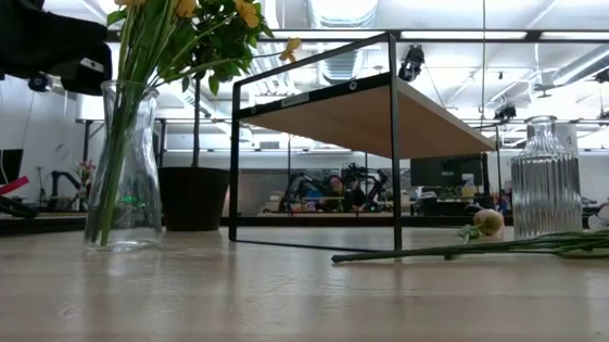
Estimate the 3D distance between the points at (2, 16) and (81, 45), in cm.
5.8
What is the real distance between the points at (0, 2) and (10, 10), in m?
0.008
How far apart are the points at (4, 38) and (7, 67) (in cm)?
4.3
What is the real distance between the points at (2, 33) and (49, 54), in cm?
3.3
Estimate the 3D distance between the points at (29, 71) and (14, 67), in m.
0.01
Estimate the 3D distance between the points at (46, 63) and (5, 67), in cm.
3.2
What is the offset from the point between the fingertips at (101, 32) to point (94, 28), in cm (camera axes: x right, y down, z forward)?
-0.3, -0.1, -0.4
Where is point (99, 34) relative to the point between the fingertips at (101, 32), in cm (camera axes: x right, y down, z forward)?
0.1, 0.4, -0.4
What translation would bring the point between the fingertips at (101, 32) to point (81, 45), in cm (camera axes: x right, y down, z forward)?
-1.7, 1.2, -0.1
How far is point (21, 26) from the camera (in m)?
0.31
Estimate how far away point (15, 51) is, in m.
0.31
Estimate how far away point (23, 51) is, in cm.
30.8
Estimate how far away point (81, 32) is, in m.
0.32
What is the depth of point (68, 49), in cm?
32.0
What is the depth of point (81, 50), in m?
0.33
